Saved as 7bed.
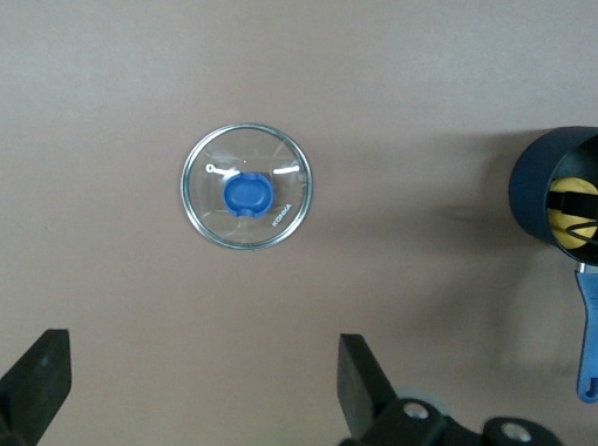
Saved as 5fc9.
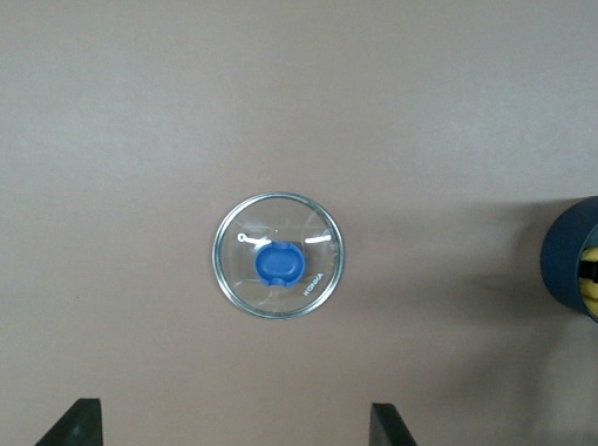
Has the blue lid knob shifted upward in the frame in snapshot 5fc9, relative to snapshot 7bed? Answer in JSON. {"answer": "no"}
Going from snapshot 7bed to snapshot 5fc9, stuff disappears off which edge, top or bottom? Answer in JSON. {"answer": "bottom"}
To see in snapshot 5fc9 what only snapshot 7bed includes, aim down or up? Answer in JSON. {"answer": "down"}
